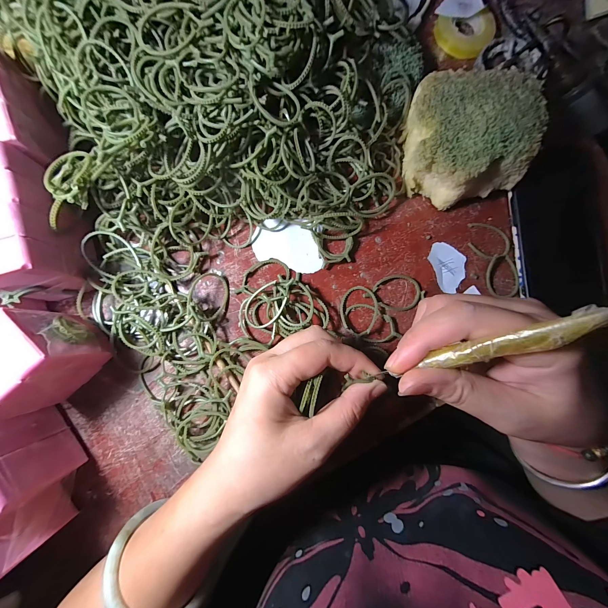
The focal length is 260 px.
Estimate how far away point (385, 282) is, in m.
0.238
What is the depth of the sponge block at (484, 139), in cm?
23.2
